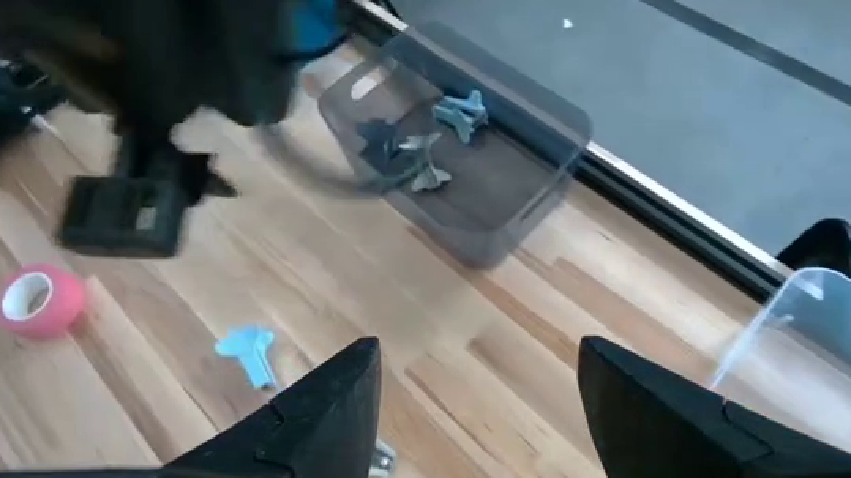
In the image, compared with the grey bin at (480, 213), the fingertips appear lower.
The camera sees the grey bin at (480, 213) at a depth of 0.46 m.
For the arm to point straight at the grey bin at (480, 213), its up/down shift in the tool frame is 0.06 m down.
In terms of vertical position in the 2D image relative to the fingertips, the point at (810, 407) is further down.
